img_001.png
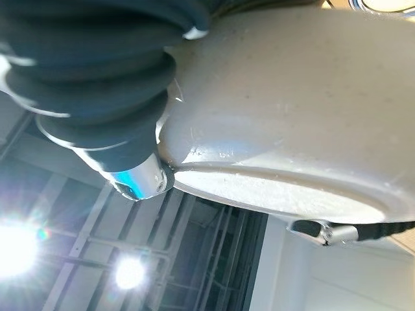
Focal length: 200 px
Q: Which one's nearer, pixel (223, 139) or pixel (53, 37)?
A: pixel (53, 37)
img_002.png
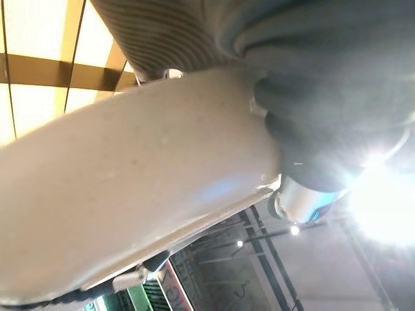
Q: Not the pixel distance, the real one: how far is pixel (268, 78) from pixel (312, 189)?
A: about 1.6 in
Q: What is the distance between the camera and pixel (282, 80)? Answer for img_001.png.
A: about 2.4 in
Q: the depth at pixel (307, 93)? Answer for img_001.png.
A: about 2.4 in
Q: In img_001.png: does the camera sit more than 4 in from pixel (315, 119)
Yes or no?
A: no
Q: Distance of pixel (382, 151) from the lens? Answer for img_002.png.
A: about 2.4 in
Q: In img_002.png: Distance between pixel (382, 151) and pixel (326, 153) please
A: about 0.6 in
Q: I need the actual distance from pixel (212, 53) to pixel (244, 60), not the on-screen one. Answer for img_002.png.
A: about 0.5 in
